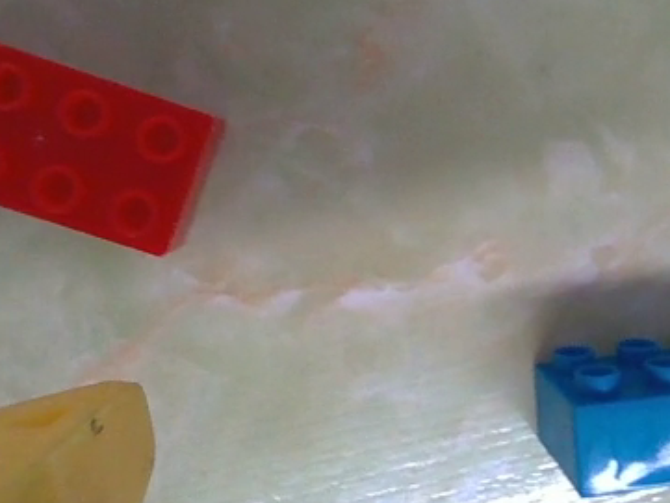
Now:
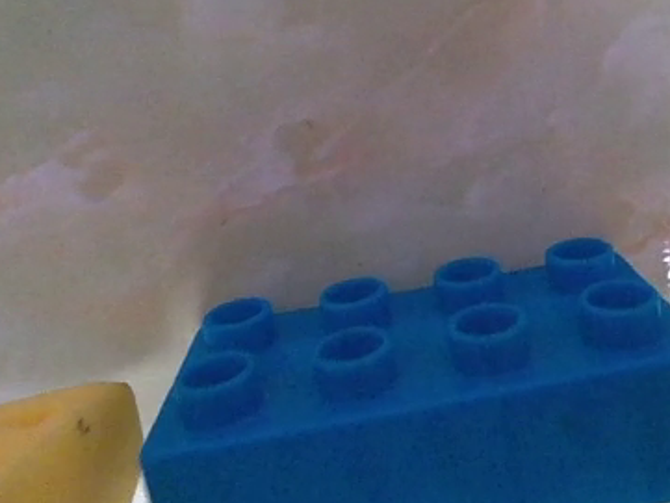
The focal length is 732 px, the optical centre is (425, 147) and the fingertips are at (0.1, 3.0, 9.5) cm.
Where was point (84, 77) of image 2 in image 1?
[493, 212]
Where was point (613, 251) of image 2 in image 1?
out of view
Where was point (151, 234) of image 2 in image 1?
[516, 305]
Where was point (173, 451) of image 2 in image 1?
[588, 408]
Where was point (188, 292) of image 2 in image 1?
[531, 341]
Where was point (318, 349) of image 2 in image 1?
[647, 364]
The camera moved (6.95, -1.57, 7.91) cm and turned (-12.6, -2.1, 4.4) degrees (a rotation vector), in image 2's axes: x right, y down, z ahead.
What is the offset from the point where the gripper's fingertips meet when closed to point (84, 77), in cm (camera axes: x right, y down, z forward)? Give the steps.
Same point in image 1: (493, 212)
Lens distortion: small
With the camera's turn undone = (493, 212) rotated by (12.6, 2.1, -4.4) degrees = (519, 44)
Parallax in x = 519 - 84 = 435 px
Pixels from centre = 519 - 425 = 94 px
Depth = (focal length * move right - pixels from centre * move ahead) / parallax = (732 * 6.95 - 94 * 7.91) / 435 = (5087.4 - 743.54) / 435 = 4343.86 / 435 = 10.0 cm
Right of the camera = (x - centre x) * depth / focal length = (84 - 425) * 10.0 / 732 = -4.7 cm
Down from the camera = (y - centre y) * depth / focal length = (77 - 147) * 10.0 / 732 = -1.0 cm
Offset = (right, down, depth) - fingertips = (-4.7, -1.0, 10.0) - (0.1, 3.0, 9.5) = (-4.8, -4.0, 0.5) cm
Would closing now pinch that exact spot? no
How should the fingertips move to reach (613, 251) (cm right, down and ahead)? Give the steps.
Same point in image 1: out of view, so can't triangulate
Estimated depth ~ 10.1 cm
Right of the camera = (x - centre x) * depth / focal length = (613 - 425) * 10.1 / 732 = 2.6 cm
Down from the camera = (y - centre y) * depth / focal length = (251 - 147) * 10.1 / 732 = 1.4 cm
Offset = (right, down, depth) - fingertips = (2.6, 1.4, 10.1) - (0.1, 3.0, 9.5) = (2.5, -1.6, 0.6) cm
Would closing now pinch that exact spot? maybe
